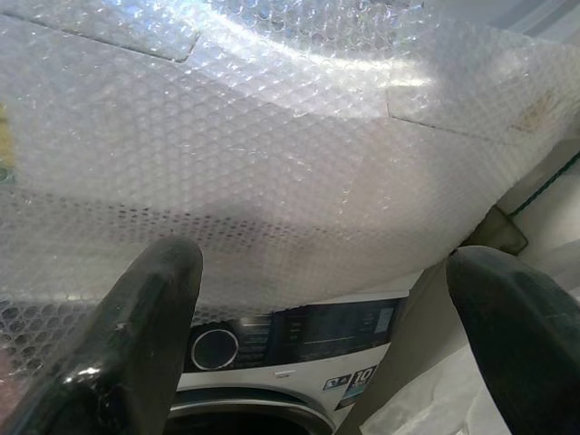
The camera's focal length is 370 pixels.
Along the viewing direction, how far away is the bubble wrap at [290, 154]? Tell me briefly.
The camera sees the bubble wrap at [290, 154] at a depth of 0.260 m.
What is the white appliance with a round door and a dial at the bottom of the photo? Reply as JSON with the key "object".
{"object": "washing machine"}
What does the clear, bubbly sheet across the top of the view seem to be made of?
Clear plastic
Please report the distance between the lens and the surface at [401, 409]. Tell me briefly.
The surface at [401, 409] is at a depth of 0.448 m.
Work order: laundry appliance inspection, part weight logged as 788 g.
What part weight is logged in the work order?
788 g
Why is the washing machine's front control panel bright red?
It isn't red; it's dark, nearly black.
